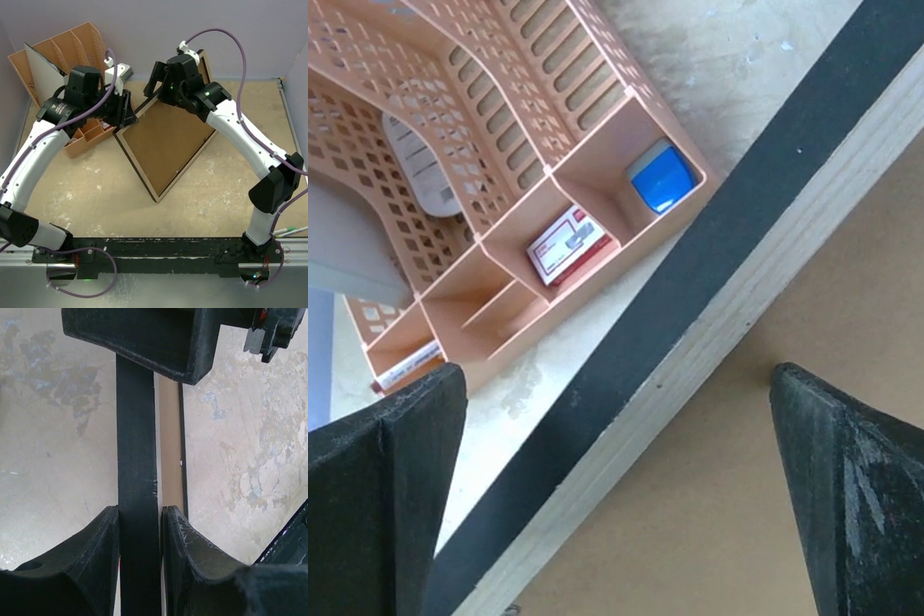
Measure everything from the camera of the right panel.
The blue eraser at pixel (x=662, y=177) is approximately 4.5 centimetres in width.
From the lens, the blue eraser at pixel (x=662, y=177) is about 42.9 centimetres away.
